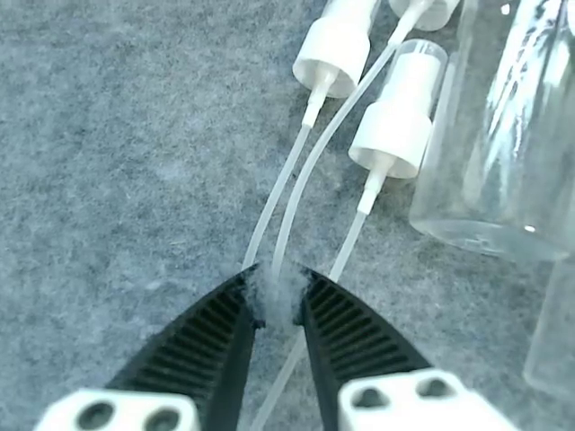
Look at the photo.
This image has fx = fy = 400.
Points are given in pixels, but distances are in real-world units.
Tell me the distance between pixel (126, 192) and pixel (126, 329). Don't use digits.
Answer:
five centimetres
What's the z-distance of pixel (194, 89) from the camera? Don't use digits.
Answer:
sixteen centimetres
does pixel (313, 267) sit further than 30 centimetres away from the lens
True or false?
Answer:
false
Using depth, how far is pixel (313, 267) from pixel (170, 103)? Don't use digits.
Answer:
eight centimetres
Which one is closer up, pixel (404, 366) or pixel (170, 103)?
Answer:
pixel (404, 366)
